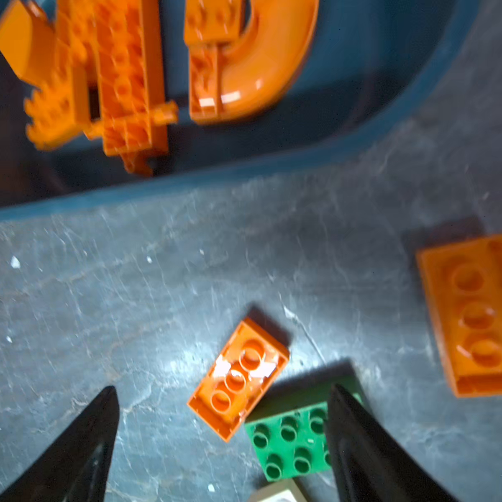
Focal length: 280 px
the orange lego located at (479, 316) z distance from camera (centimeters): 12.3
lateral correction for the green brick: right
side offset the orange lego located at (479, 316) (centimeters): right 11.4
